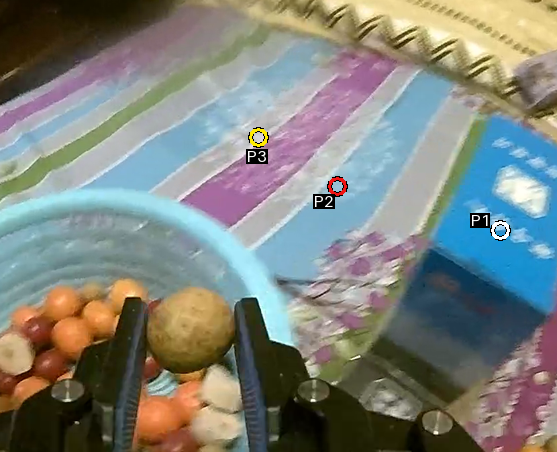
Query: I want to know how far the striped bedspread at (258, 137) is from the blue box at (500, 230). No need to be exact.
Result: ~405 millimeters.
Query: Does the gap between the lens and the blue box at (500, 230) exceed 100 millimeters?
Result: Yes.
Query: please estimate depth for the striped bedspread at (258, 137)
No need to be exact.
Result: ~568 millimeters.
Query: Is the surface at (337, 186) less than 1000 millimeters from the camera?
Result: Yes.
